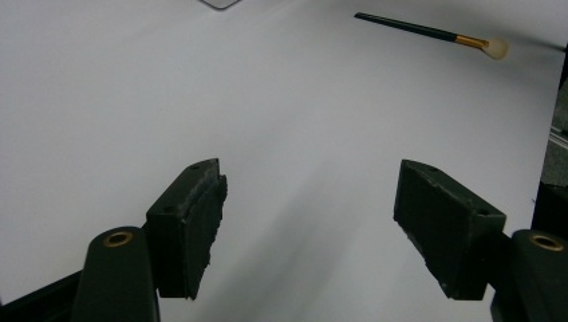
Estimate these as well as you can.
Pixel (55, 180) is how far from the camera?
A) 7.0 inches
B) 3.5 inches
A
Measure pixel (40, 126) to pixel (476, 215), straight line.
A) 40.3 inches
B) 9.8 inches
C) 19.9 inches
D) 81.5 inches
B
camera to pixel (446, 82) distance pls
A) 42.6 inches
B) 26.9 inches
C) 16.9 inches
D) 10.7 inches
D
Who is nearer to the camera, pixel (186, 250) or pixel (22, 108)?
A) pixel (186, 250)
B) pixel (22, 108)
A
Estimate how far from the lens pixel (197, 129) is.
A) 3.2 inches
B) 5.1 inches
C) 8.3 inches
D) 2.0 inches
C
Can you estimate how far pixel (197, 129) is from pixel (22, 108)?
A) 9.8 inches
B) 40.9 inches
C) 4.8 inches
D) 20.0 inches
C
